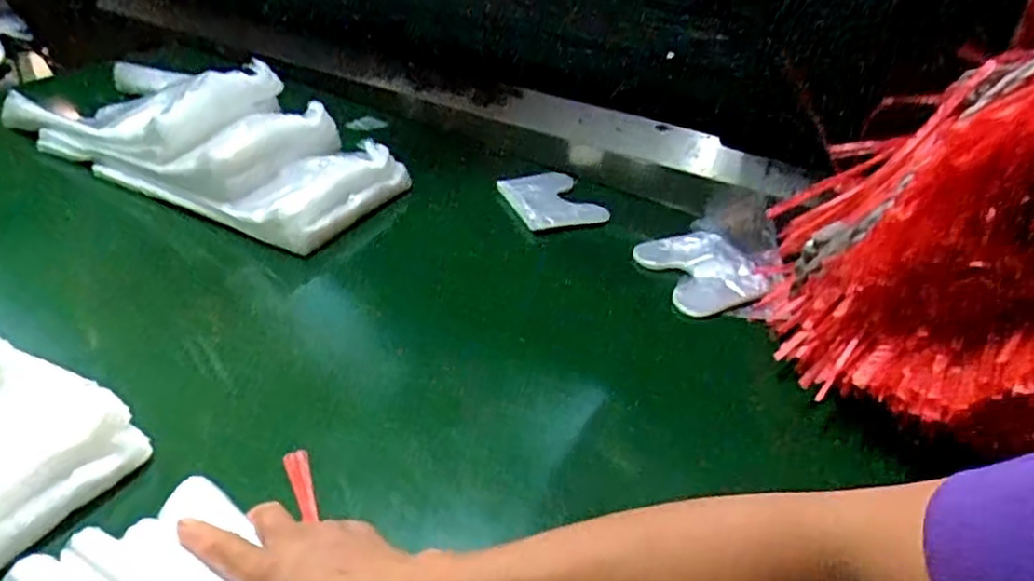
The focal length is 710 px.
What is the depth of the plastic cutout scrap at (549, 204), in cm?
86.8
